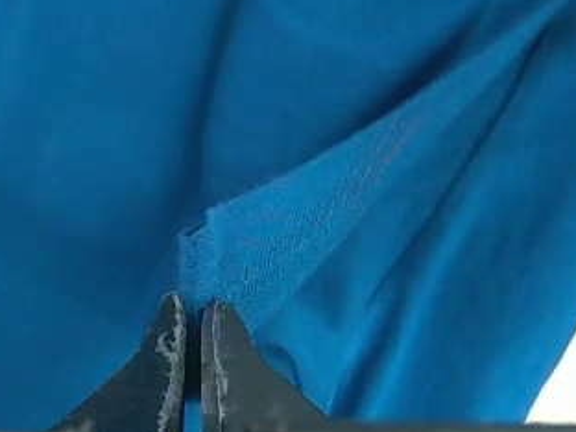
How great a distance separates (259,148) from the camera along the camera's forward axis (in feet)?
0.640

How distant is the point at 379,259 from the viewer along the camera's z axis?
201 mm

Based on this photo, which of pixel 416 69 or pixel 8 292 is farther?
pixel 416 69

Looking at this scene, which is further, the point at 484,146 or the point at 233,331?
the point at 484,146

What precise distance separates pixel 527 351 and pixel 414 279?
1.47 inches

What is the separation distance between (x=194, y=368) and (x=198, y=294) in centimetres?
3.7

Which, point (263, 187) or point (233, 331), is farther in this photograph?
point (263, 187)

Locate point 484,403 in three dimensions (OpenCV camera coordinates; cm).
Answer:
(5.3, 5.1, 20.2)

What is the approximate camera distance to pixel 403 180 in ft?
0.667

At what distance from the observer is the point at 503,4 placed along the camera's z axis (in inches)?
8.60

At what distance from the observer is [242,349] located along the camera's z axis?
0.372 ft

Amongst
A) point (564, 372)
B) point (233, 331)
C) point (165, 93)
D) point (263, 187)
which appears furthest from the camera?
point (564, 372)

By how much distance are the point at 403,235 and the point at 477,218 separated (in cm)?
2.4

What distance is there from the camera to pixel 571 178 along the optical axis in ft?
0.719

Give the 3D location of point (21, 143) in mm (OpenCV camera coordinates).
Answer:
(-70, -19, 184)

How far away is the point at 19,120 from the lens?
0.184 m

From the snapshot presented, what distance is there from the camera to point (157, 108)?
0.197 metres

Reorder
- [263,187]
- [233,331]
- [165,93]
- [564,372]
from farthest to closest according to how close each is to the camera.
[564,372]
[165,93]
[263,187]
[233,331]

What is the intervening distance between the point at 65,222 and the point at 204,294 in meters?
0.061

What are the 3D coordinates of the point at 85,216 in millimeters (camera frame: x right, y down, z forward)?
(-54, 0, 189)

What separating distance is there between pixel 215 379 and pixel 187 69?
0.396ft

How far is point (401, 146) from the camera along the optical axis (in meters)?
0.200

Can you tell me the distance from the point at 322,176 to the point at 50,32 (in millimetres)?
81
